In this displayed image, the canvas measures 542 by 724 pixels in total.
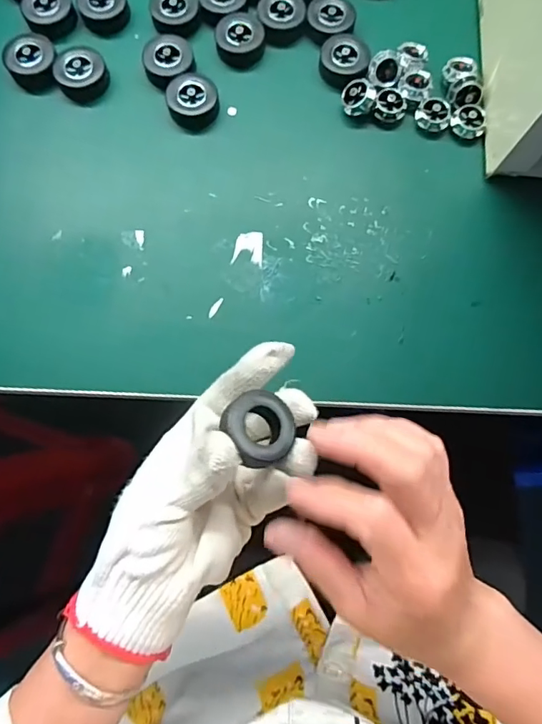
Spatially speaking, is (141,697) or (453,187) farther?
(141,697)

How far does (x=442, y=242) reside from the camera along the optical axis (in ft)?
1.139

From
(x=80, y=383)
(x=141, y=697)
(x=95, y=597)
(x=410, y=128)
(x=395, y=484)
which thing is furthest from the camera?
(x=141, y=697)

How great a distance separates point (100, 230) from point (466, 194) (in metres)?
0.267

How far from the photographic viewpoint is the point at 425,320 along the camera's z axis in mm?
336

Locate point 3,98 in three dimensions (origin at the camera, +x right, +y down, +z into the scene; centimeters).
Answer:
(-20.4, -20.2, 36.8)

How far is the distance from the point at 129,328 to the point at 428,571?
0.229m

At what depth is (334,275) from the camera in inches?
13.48

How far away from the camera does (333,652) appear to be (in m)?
0.385

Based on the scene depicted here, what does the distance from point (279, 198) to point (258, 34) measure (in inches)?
5.37

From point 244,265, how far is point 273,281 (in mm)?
24

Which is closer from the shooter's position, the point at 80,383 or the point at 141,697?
the point at 80,383

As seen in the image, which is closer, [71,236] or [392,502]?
[392,502]

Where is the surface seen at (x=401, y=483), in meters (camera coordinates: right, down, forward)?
(0.055, 0.050, 0.212)

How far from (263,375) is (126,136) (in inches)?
8.92

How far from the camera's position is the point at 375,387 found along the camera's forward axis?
0.334 metres

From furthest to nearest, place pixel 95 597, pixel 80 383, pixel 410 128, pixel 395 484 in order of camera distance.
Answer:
pixel 410 128, pixel 80 383, pixel 95 597, pixel 395 484

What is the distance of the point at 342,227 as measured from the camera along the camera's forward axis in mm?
350

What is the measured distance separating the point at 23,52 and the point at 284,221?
0.781 feet

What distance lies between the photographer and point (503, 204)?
35.7 centimetres

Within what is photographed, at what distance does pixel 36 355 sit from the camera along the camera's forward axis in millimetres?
330

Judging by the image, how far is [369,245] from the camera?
34.7 centimetres

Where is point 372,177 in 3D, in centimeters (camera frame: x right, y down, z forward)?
(7.6, -13.8, 35.8)
